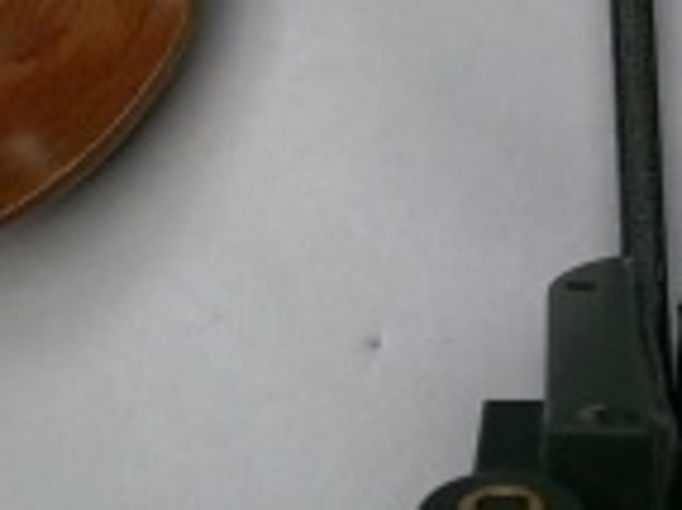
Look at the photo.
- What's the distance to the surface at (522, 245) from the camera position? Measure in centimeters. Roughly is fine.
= 11
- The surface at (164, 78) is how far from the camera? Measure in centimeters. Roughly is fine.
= 12
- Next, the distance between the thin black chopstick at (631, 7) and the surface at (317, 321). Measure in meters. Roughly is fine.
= 0.05
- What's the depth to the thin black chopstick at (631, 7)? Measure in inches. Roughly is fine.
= 5
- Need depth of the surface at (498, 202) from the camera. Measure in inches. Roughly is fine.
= 5
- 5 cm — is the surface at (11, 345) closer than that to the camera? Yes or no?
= no
